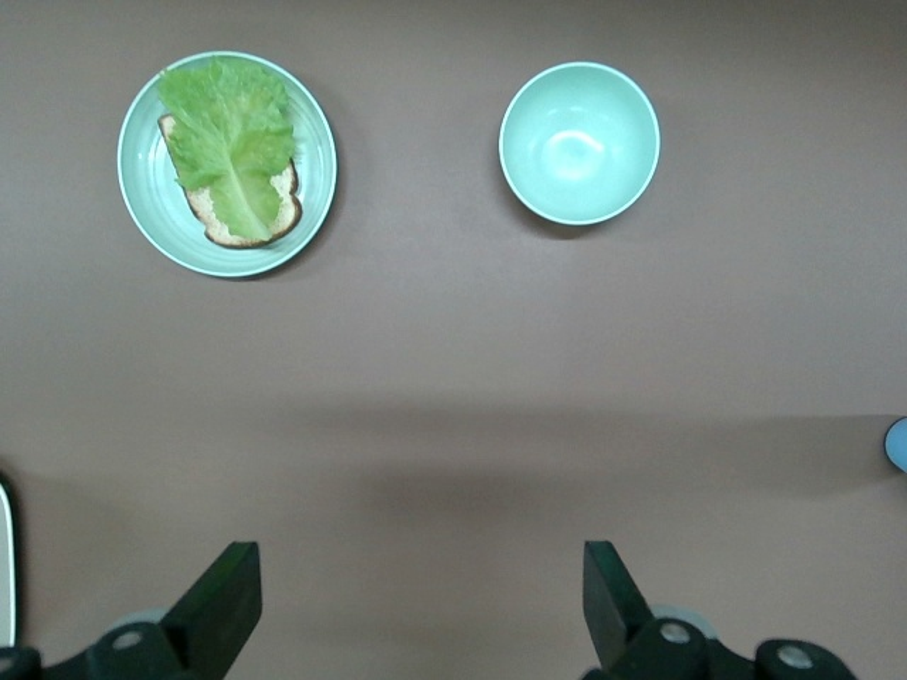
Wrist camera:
The pale green bowl at (x=581, y=140) lies to the gripper's right.
The lettuce leaf lies to the gripper's left.
The estimated depth of the pale green bowl at (x=581, y=140) from the camera is 499 mm.
Along the tool axis, the lettuce leaf sits beyond the tool tip by 334 mm.
The gripper, to aim squarely at the pale green bowl at (x=581, y=140), must move in the image up.
In the gripper's frame, the lettuce leaf sits relative to its pointing line, up or down, at 213 mm up.
